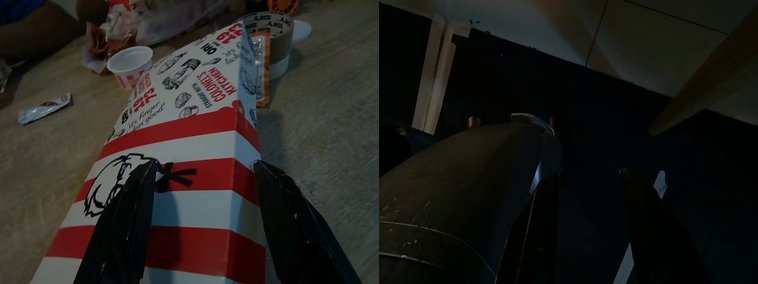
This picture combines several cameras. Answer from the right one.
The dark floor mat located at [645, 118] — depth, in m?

0.613 meters.

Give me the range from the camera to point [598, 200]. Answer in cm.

63.6 centimeters.

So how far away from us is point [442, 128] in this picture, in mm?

651 millimeters.

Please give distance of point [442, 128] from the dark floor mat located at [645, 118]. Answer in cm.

54.5 centimeters.

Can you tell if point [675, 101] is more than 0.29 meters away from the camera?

Yep.

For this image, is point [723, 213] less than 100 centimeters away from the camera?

Yep.

